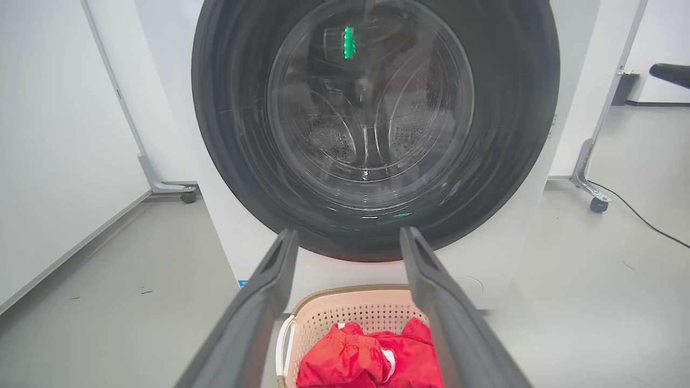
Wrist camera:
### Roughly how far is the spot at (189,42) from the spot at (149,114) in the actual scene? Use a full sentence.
The direct distance between the spot at (189,42) and the spot at (149,114) works out to 36.9 inches.

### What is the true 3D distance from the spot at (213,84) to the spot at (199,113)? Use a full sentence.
The distance separating the spot at (213,84) and the spot at (199,113) is roughly 2.0 inches.

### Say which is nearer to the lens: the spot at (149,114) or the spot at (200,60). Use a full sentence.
Depth-wise, of the spot at (149,114) and the spot at (200,60), the nearer is the spot at (200,60).

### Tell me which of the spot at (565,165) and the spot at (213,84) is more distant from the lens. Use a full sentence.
Of the spot at (565,165) and the spot at (213,84), the more distant from the viewpoint is the spot at (565,165).

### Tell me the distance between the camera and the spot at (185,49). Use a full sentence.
From the lens, the spot at (185,49) is about 13.5 inches away.

